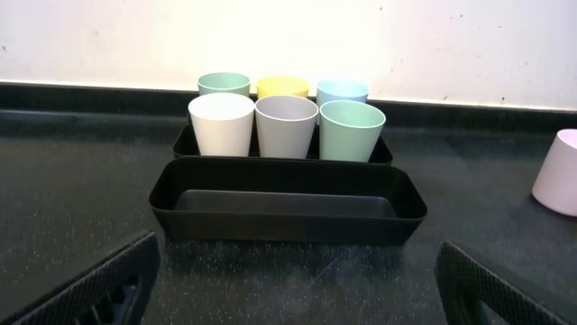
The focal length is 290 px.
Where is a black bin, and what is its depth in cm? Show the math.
Location: (288, 225)
Endpoints: (149, 196), (424, 204)
Span in pixels = √((424 - 149)² + (204 - 196)²) = 275 px
Actual span ≈ 26.5 cm
Depth = focal length · actual span / span in pixels = 290 · 26.5 / 275 = 27.9 cm
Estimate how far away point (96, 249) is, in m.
0.27
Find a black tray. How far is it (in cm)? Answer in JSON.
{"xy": [185, 143], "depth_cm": 37.9}
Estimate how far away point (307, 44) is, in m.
0.44
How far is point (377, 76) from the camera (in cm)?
47.1
